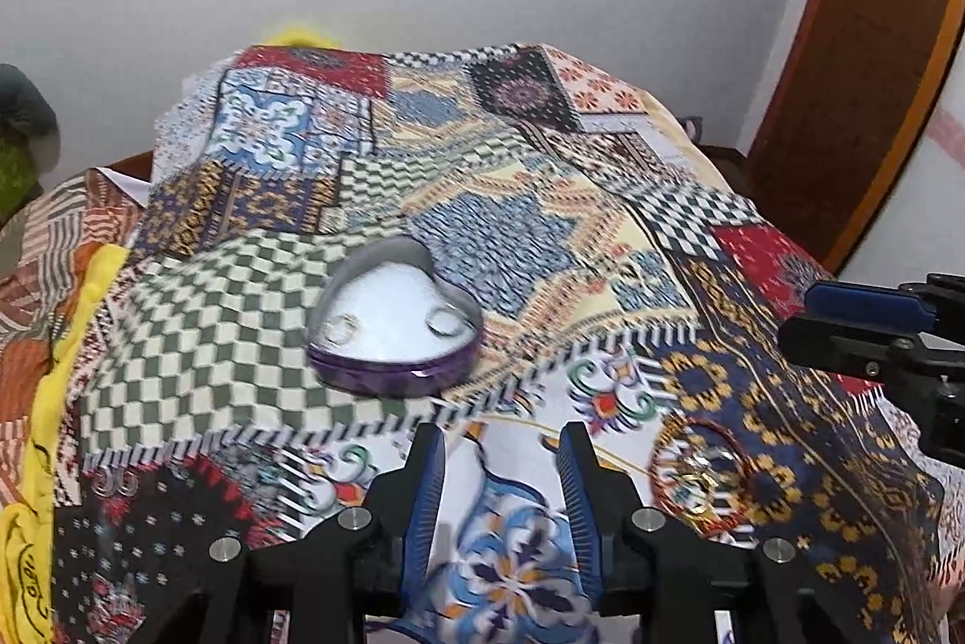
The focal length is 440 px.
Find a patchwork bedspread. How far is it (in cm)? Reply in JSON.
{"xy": [631, 289], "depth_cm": 26.7}
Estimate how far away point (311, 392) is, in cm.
23.6
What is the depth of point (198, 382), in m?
0.214
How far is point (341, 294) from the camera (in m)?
0.258
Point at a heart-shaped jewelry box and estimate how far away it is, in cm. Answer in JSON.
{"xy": [389, 279], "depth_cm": 26.8}
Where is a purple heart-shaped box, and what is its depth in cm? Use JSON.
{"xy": [381, 379], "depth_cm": 23.0}
